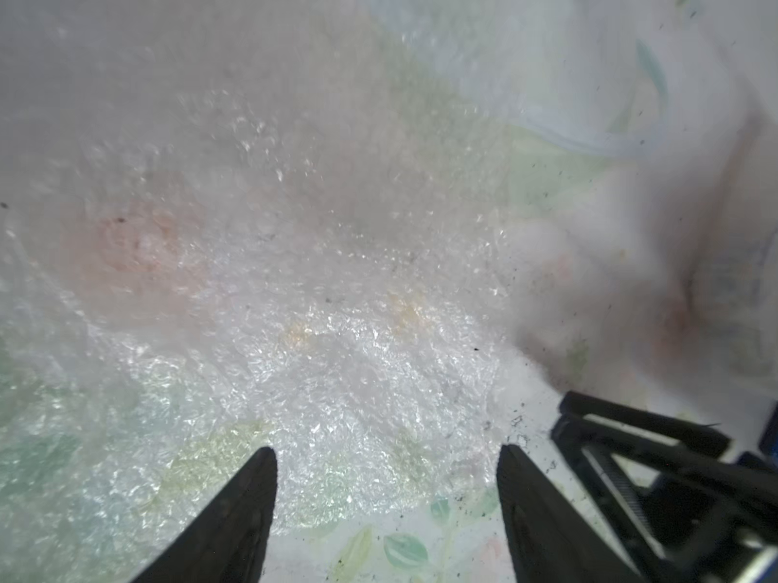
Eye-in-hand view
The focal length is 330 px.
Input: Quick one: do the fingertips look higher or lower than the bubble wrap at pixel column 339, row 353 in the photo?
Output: Lower.
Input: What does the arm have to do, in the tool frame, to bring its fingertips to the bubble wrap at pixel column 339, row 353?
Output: Left by 0.028 m, down by 0.020 m, forward by 0.075 m.
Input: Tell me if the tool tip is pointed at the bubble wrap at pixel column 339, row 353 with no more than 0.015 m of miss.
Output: No.
